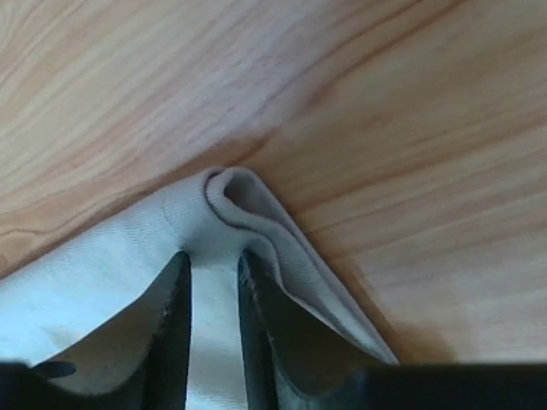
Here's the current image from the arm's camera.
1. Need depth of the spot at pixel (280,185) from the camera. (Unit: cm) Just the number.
13.1
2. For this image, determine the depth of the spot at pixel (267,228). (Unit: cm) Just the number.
13.5
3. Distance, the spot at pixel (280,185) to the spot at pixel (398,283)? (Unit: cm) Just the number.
3.6
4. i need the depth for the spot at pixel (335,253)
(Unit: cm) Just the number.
13.7
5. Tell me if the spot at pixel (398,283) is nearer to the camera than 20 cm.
Yes
